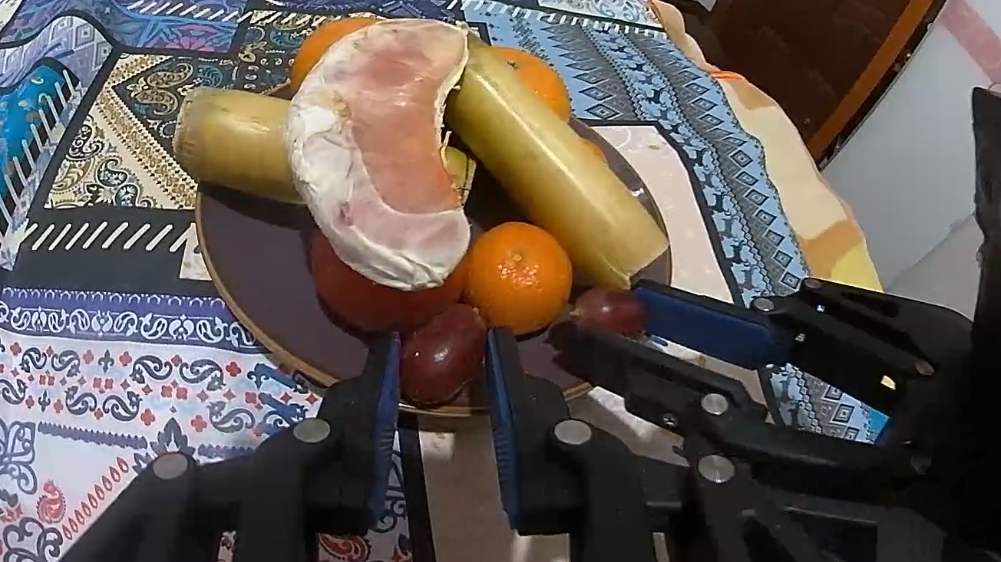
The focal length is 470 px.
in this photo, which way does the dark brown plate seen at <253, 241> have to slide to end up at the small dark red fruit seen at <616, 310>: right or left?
Right.
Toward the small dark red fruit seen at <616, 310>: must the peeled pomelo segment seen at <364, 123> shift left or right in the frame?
Right.
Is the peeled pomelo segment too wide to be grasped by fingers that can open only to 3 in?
No.
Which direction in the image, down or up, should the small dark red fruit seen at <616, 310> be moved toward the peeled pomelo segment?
Up.
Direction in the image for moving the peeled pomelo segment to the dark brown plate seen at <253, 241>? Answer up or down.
Down.
